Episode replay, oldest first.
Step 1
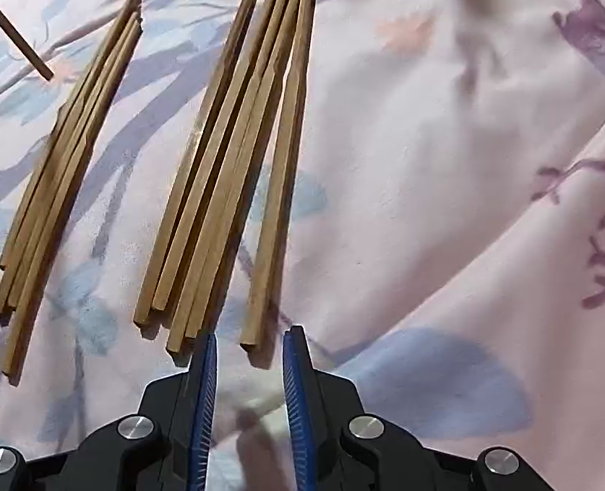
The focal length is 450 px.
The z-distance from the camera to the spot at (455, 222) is 16 centimeters.
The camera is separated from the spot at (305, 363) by 11 centimeters.
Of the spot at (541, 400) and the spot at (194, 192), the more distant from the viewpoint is the spot at (194, 192).
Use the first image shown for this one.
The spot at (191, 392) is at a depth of 9 centimeters.
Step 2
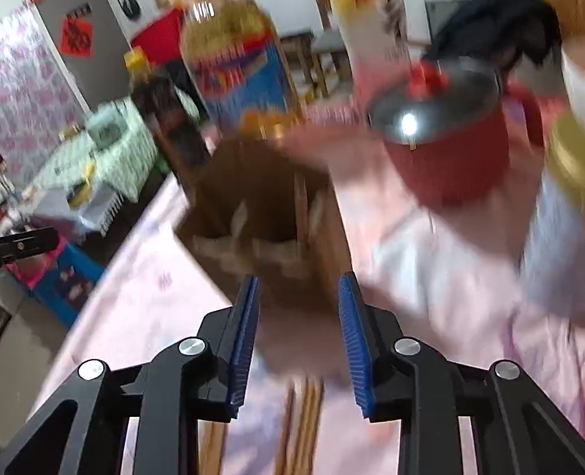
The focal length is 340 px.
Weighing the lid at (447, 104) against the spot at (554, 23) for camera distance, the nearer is the lid at (447, 104).
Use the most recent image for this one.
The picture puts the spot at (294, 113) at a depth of 55 centimeters.
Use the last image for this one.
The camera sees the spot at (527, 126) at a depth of 31 centimeters.
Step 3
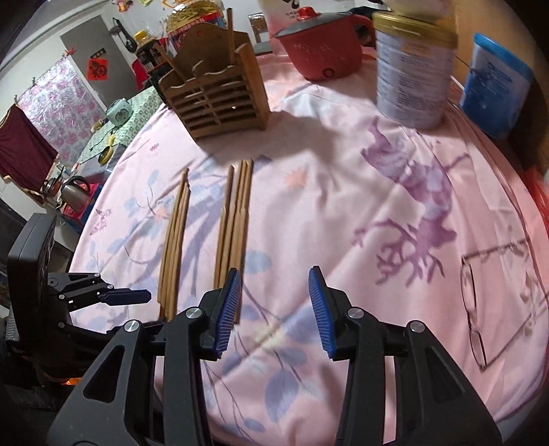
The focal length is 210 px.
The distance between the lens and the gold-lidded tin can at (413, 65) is 17 centimeters.
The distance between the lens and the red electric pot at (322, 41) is 27 centimeters.
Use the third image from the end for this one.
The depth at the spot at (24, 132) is 21 centimeters.
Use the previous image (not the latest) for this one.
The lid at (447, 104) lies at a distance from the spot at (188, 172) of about 42 centimeters.
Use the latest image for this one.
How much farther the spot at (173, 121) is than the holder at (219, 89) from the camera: 18 centimeters.
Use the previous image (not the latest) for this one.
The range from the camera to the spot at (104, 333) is 42 centimeters.
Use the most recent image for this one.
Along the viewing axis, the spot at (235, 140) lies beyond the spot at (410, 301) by 17 centimeters.
